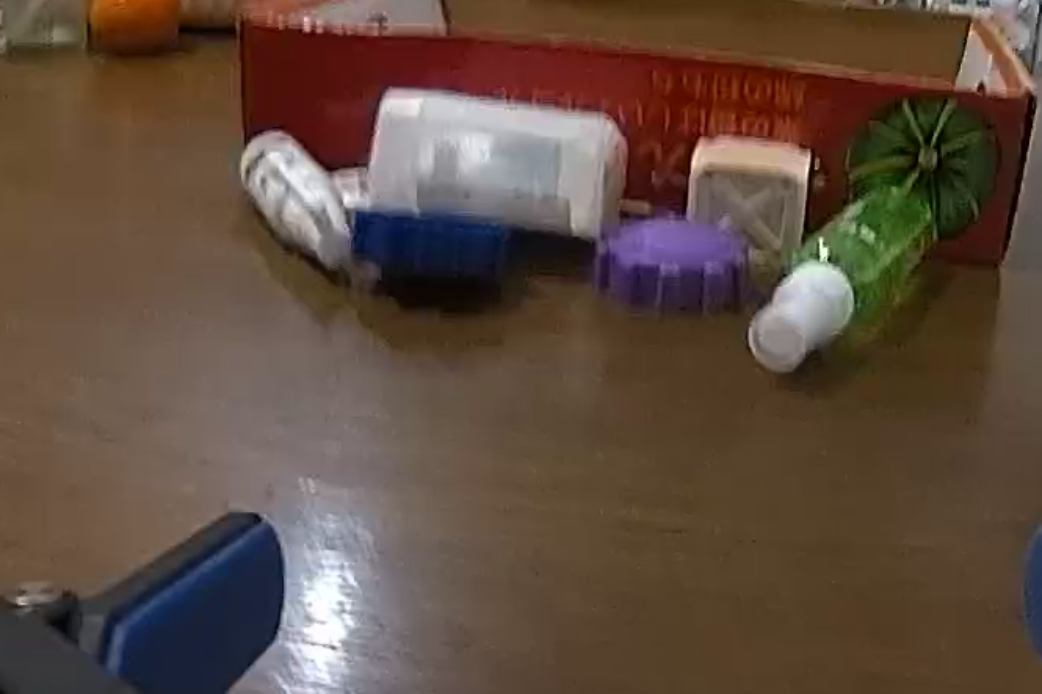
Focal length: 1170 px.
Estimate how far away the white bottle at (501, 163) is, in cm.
41.0
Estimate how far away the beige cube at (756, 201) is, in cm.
42.3
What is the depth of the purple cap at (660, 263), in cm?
39.0
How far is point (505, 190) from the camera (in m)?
0.392
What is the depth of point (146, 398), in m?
0.299
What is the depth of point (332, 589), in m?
0.232
